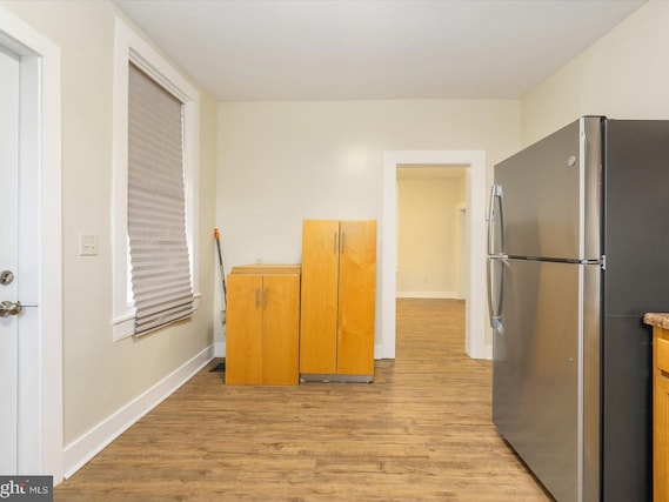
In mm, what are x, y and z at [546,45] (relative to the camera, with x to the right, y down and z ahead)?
(1587, -1541, 2623)

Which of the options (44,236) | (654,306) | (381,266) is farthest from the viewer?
(381,266)

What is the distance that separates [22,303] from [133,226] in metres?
0.90

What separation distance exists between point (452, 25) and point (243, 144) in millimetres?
2315

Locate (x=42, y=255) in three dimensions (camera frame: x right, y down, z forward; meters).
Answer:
(-1.35, 0.02, 1.72)

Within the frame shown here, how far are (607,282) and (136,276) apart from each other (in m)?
2.69

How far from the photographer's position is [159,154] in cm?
284

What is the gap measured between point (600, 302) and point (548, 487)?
933 millimetres

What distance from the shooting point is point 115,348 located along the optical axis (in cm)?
228

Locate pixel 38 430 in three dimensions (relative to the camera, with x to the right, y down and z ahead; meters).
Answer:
(-1.36, 0.83, 1.71)

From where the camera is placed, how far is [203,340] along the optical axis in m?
3.63

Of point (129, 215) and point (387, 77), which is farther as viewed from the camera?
point (387, 77)

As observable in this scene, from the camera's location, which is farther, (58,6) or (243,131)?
(243,131)

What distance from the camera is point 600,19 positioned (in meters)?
2.29

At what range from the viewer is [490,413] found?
2529 millimetres

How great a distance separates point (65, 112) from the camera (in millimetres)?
1874

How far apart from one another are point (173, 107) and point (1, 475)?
264 centimetres

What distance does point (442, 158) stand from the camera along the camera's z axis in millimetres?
3699

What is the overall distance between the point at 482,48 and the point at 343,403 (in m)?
2.90

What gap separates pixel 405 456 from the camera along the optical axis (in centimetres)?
202

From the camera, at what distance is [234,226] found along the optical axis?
386cm

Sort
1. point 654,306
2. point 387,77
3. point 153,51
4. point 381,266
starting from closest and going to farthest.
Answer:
1. point 654,306
2. point 153,51
3. point 387,77
4. point 381,266

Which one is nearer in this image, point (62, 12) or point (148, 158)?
point (62, 12)
